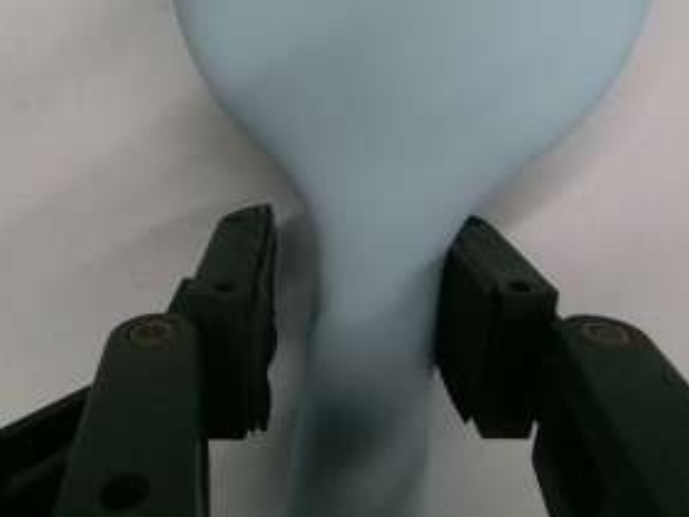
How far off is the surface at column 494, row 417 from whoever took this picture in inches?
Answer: 3.1
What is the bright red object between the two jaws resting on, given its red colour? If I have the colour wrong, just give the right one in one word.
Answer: Blue
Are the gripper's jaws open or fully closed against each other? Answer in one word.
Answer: Open
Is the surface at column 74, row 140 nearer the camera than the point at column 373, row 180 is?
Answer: no
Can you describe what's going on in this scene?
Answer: Two black gripper fingers are positioned on either side of the narrow part of a smooth, pale blue object that widens toward the top of the view. It lies over a plain whitish surface with soft shadows around it.
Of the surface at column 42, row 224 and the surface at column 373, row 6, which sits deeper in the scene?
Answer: surface at column 42, row 224
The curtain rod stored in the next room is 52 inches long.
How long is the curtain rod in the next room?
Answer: 52 inches
